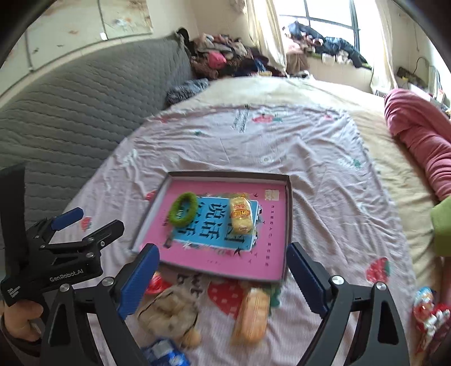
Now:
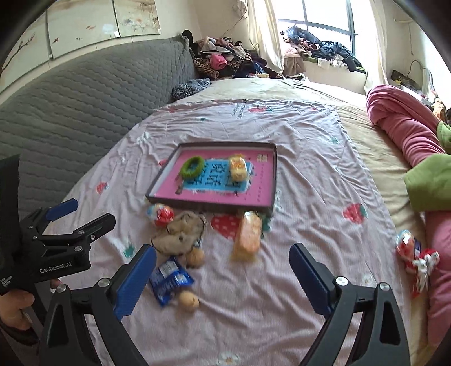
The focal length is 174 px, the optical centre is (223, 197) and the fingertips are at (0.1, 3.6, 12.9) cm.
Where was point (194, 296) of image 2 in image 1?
out of view
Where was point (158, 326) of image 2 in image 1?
out of view
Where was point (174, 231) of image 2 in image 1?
[164, 308]
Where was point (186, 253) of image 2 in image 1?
[178, 337]
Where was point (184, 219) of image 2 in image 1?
[174, 296]
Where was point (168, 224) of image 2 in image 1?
[156, 298]
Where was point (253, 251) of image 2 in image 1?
[257, 339]
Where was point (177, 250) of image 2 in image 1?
[168, 335]
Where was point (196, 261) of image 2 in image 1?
[191, 343]
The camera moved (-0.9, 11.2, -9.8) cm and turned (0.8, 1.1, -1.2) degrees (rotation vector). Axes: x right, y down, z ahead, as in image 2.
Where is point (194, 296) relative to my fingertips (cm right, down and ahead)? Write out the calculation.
In image 1: out of view, so can't triangulate
Depth by eye ~ 23.1 cm
Right of the camera ~ -4.5 cm
Down from the camera ~ 15.2 cm
From the fingertips = (right, down, depth) - fingertips = (-4.5, 15.2, 23.1) - (0.1, 3.6, 12.9) = (-4.6, 11.6, 10.2) cm
Between the fingers? no
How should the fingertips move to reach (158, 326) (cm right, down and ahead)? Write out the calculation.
In image 1: out of view, so can't triangulate
Depth by eye ~ 20.8 cm
Right of the camera ~ -10.5 cm
Down from the camera ~ 21.0 cm
From the fingertips = (right, down, depth) - fingertips = (-10.5, 21.0, 20.8) - (0.1, 3.6, 12.9) = (-10.6, 17.4, 7.9) cm
Between the fingers? no
